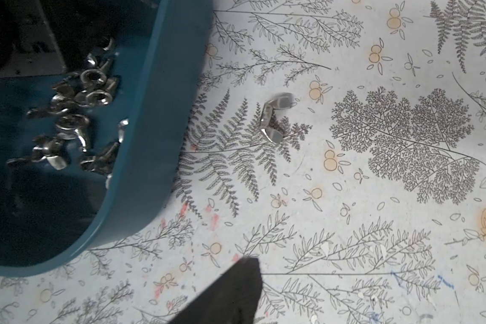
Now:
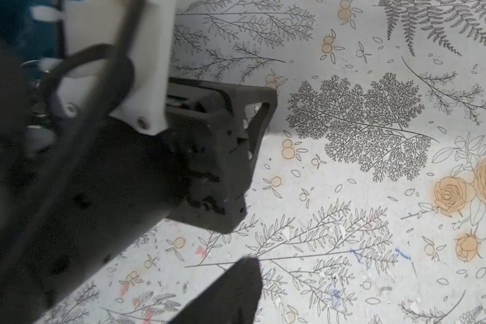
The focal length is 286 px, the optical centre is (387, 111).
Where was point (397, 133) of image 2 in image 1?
[444, 153]
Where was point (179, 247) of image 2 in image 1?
[215, 253]
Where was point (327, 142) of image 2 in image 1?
[370, 157]
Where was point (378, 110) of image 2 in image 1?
[426, 128]
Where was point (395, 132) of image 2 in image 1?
[442, 151]
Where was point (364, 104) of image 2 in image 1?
[411, 120]
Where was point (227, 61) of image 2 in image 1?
[271, 63]
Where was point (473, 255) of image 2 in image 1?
out of view
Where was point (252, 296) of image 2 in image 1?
on the gripper
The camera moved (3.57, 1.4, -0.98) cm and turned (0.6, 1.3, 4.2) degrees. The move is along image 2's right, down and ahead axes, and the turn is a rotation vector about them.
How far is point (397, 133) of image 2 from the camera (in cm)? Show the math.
Match in image 1: (444, 153)
Lens distortion: small
Corrected for the turn = (444, 153) rotated by (-0.6, -1.3, -4.2) degrees = (440, 152)
Parallax in x = 440 - 397 = 43 px
Pixels from centre = 440 - 387 = 53 px
Depth = (focal length * move right - pixels from centre * move ahead) / parallax = (286 * 3.57 - 53 * (-0.98)) / 43 = (1021.02 - (-51.94)) / 43 = 1072.96 / 43 = 25.0 cm
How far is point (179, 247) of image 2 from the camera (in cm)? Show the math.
Match in image 1: (215, 253)
Lens distortion: small, but non-square pixels can throw off triangulation
Depth by eye ~ 23.2 cm
